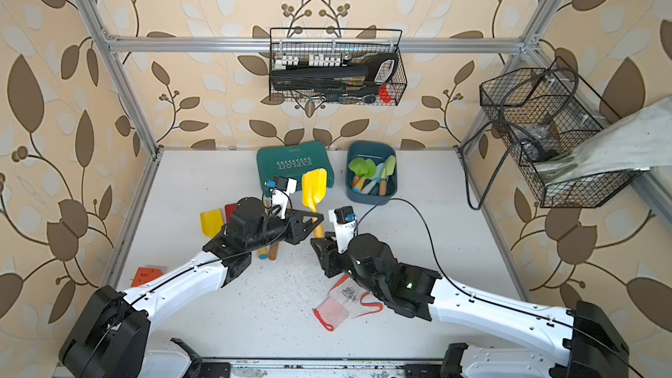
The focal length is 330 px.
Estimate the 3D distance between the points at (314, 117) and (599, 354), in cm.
92.3
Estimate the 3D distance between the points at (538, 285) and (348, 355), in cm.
57.6
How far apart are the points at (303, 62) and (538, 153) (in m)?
0.599
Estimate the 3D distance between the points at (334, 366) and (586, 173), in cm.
66.7
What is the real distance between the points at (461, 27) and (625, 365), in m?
0.824
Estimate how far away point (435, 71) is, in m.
1.005
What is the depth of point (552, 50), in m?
0.859
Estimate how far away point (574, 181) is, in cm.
63.1
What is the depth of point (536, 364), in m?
0.508
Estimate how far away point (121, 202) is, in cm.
107.6
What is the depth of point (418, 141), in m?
1.241
